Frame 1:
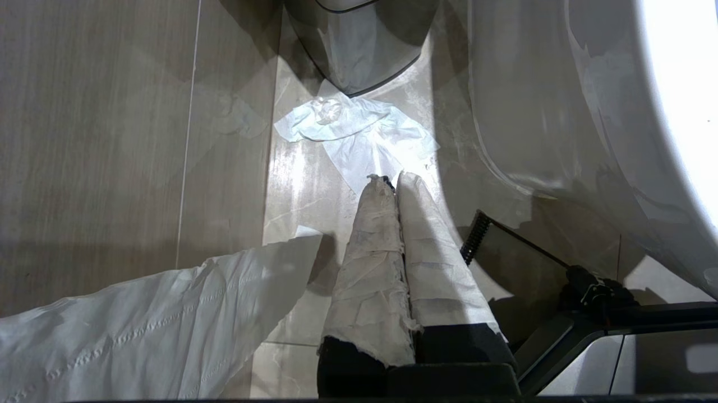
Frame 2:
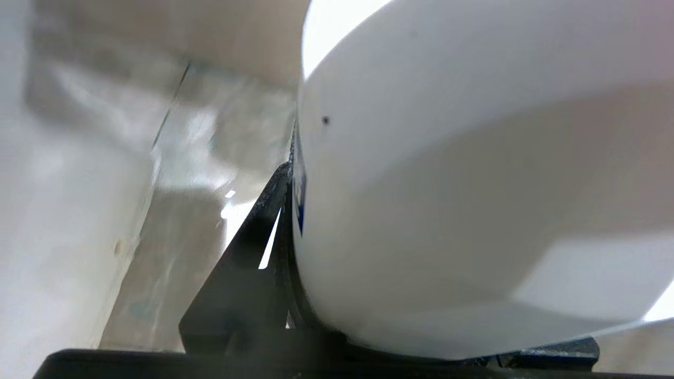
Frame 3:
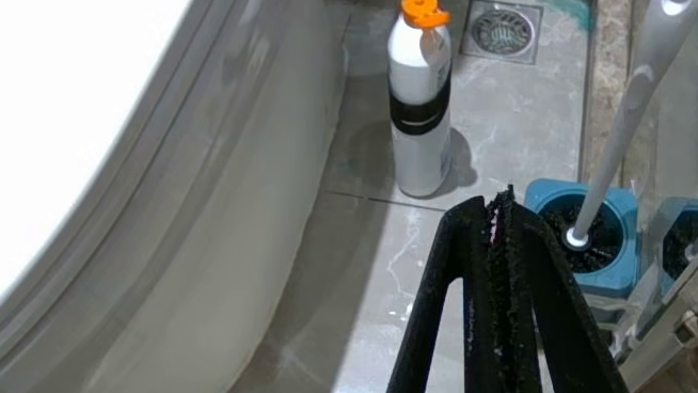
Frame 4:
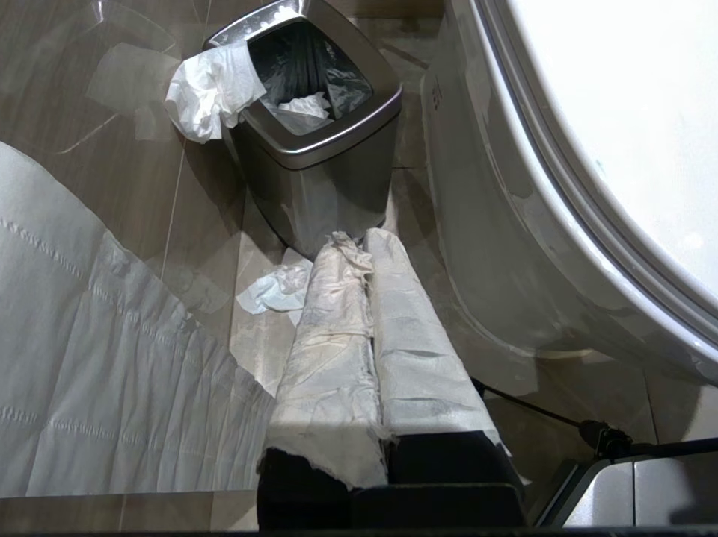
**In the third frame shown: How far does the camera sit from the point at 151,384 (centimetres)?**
62.8

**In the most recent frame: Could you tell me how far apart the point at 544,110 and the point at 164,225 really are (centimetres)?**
36.4

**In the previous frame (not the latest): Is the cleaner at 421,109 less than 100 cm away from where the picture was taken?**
yep

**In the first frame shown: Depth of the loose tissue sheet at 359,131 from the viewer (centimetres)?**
61.8

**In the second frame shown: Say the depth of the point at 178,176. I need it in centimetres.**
39.1

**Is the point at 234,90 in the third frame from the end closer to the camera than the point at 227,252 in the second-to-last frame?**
yep

